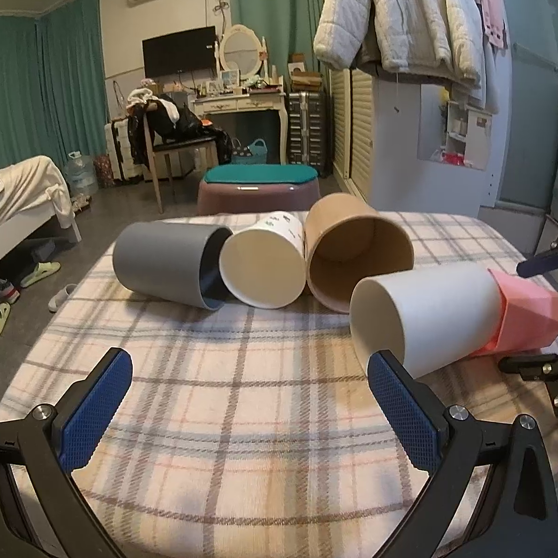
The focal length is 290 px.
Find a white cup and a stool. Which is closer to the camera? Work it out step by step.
White cup: at (263, 267), depth ≈ 23.1 cm
Stool: at (229, 188), depth ≈ 70.6 cm
Comparison: 23.1 < 70.6
Closer: white cup
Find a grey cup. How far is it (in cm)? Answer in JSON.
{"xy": [167, 260], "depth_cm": 22.1}
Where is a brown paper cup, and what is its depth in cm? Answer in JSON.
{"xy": [352, 243], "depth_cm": 27.3}
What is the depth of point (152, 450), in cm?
14.3
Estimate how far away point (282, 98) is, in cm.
193.5
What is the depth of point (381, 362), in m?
0.098
